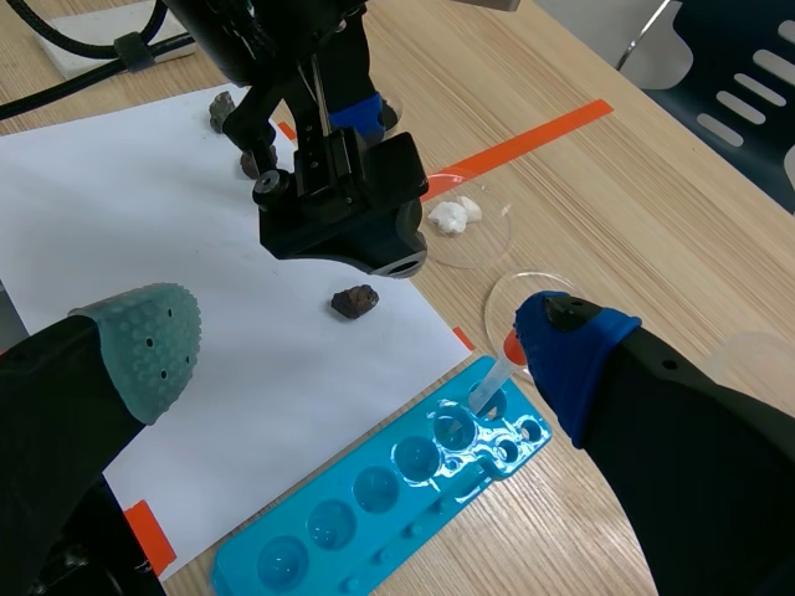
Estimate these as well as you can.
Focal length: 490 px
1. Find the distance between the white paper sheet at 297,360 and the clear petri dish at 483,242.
approx. 17.1 centimetres
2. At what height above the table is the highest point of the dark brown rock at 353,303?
approx. 2.1 centimetres
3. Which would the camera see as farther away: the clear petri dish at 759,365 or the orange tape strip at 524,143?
the orange tape strip
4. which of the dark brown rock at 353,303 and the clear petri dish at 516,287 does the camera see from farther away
the clear petri dish
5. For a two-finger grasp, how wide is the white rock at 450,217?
approx. 2.8 centimetres
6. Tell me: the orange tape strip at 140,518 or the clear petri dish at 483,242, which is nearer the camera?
the orange tape strip
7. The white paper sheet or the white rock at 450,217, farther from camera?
the white rock
